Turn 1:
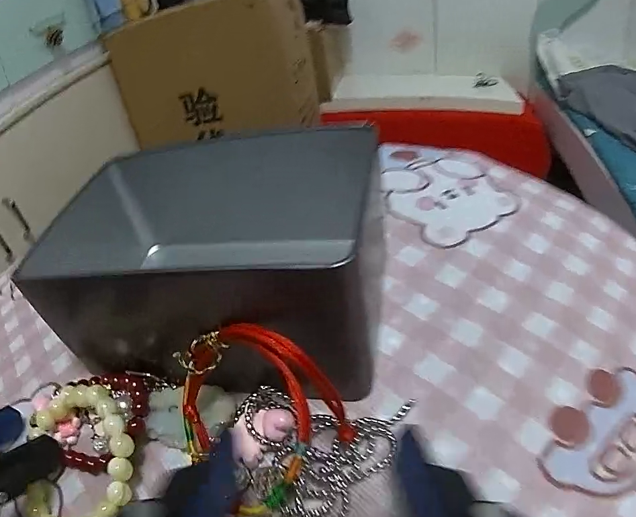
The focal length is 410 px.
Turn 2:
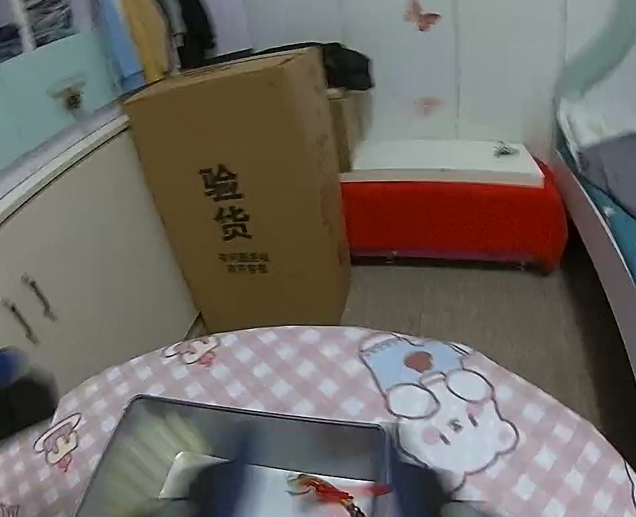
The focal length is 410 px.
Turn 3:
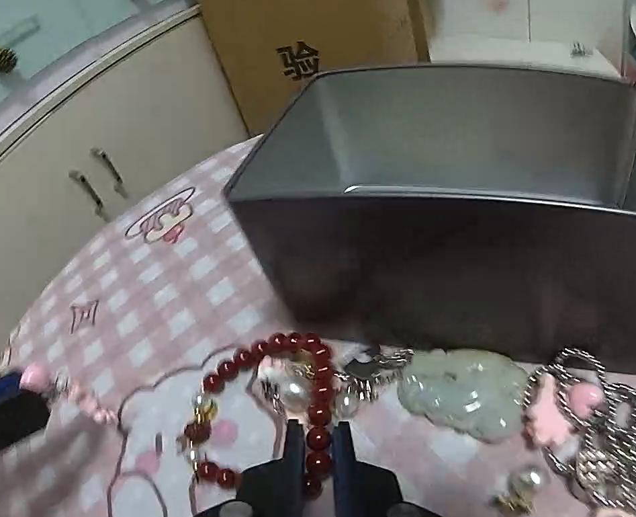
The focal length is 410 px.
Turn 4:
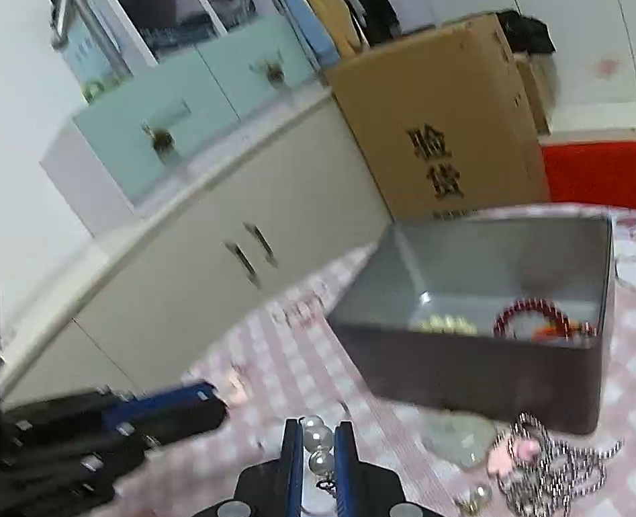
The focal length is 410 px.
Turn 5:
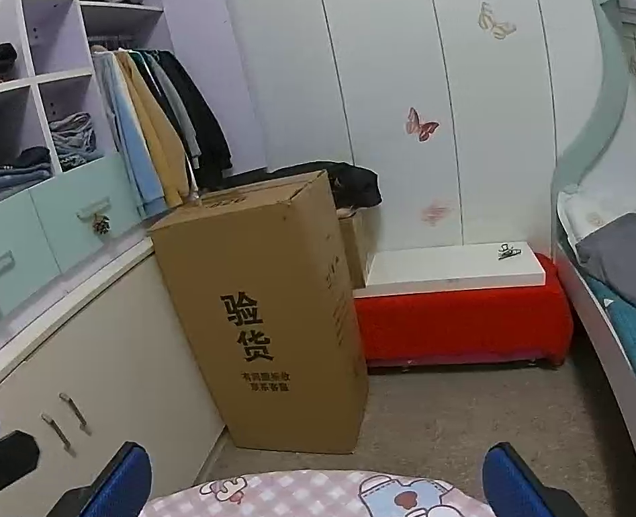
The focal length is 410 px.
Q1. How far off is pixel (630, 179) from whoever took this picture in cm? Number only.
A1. 128.2

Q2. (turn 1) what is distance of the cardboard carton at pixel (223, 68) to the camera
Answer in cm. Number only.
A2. 89.9

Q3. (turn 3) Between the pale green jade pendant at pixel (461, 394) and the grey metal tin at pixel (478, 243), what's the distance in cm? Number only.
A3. 5.2

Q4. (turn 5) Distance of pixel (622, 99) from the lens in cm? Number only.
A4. 117.3

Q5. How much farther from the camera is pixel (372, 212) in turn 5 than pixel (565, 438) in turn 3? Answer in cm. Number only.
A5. 154.8

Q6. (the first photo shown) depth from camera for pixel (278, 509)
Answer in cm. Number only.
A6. 11.9

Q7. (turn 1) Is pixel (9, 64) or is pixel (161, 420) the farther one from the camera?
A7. pixel (9, 64)

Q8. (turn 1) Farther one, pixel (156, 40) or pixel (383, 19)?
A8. pixel (383, 19)

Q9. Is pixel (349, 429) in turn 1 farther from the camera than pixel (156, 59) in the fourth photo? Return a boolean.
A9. False

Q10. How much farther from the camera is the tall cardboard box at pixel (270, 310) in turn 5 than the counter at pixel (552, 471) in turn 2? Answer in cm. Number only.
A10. 88.7

